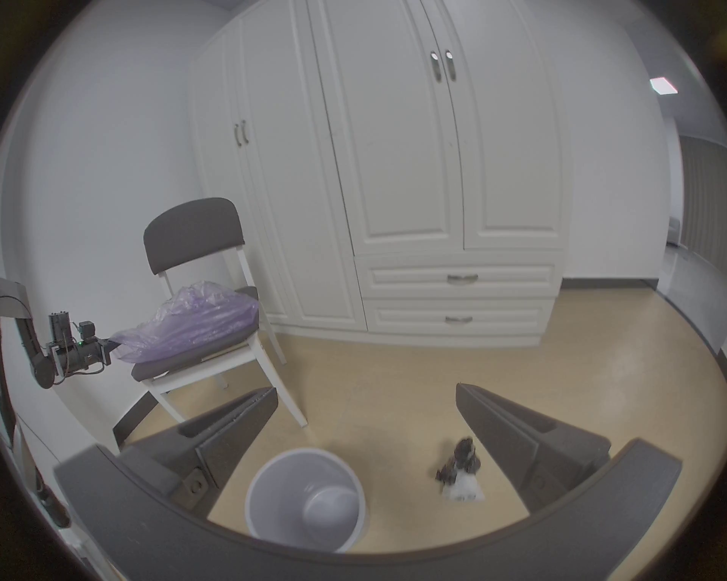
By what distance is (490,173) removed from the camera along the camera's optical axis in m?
0.481

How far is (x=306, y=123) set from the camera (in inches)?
21.51

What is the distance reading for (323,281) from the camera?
2.781 feet

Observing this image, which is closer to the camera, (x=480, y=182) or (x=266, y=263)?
(x=480, y=182)

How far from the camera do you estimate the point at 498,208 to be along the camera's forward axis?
0.522m

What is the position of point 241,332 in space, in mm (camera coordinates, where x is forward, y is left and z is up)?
(401, 282, -96)

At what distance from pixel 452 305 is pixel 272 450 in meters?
0.837

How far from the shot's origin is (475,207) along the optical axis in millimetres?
545

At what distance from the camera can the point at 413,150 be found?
1.698 feet

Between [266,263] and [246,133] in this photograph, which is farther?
[266,263]

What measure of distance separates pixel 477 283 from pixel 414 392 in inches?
18.20

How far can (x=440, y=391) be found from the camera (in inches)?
25.38

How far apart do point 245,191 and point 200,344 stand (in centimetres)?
70.1

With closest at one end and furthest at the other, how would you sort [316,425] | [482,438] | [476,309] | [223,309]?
[482,438], [223,309], [316,425], [476,309]

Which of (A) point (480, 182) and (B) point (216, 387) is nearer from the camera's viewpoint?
(A) point (480, 182)

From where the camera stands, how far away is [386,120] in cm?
48.8

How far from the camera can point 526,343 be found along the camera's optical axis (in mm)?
700

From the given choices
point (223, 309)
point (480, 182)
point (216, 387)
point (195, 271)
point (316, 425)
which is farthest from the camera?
point (195, 271)

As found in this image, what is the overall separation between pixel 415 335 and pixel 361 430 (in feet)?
1.517

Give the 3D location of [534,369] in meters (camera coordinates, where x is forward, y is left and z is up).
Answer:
(0.602, -0.686, -0.315)

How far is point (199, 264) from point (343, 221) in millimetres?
998

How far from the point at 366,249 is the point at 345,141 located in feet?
1.265

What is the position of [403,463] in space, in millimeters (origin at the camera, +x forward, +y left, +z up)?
(446, -114, -495)
